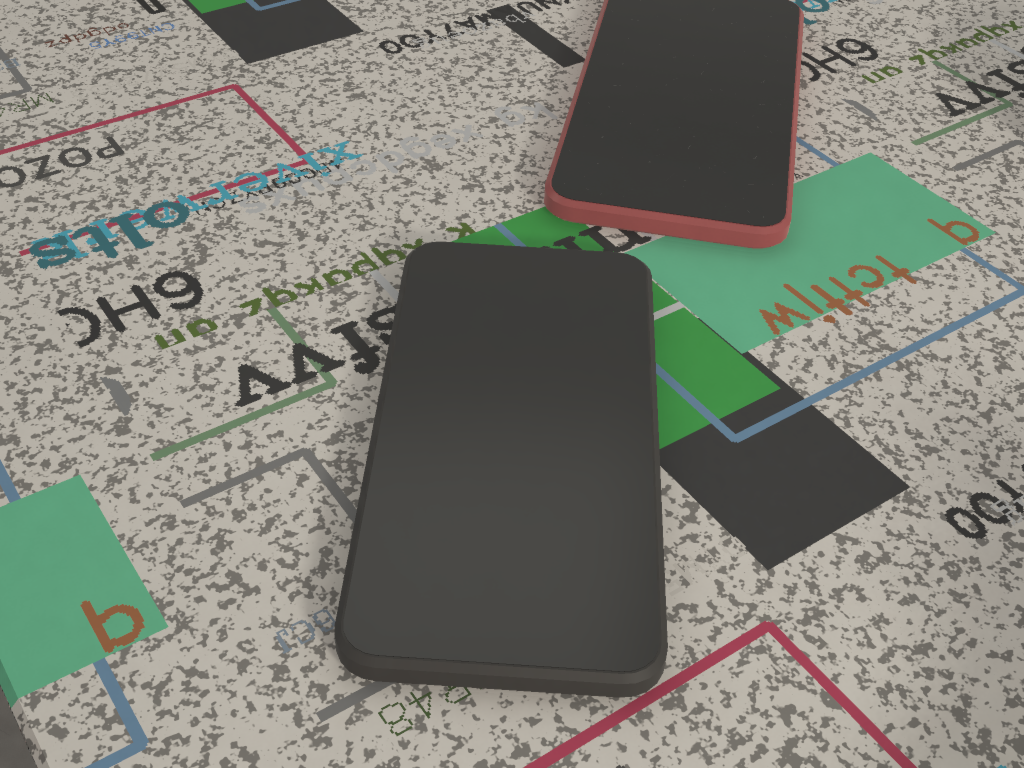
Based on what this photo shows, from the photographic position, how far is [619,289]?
0.354 meters

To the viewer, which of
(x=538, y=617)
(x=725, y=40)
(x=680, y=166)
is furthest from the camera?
(x=725, y=40)

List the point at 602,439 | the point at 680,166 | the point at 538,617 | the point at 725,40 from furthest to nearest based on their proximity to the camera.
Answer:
the point at 725,40
the point at 680,166
the point at 602,439
the point at 538,617

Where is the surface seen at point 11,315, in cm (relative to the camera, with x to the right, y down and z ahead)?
(-14.0, -1.9, 34.9)

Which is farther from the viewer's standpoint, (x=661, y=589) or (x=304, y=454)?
(x=304, y=454)

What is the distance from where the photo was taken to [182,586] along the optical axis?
0.929 ft

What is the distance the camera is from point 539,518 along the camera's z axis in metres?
0.291

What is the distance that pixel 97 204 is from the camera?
38.9 cm

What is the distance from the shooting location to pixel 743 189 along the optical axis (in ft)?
1.288

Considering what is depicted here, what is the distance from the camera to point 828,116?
17.41 inches

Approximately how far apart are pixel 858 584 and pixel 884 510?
1.01 inches

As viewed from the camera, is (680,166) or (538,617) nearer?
(538,617)

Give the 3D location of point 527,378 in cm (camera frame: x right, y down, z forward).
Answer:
(0.4, -0.1, 32.6)

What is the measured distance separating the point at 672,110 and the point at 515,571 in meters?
0.206

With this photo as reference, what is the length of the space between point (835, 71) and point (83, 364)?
29.1cm

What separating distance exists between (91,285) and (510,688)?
180 mm

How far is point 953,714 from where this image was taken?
26.6 centimetres

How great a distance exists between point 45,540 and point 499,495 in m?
0.106

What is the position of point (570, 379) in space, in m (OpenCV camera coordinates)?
(0.015, -0.001, 0.326)

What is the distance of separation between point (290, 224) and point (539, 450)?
0.414 ft

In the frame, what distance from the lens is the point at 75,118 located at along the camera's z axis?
425 mm

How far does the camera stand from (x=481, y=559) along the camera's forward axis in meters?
0.281

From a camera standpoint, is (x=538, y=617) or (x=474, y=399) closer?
(x=538, y=617)
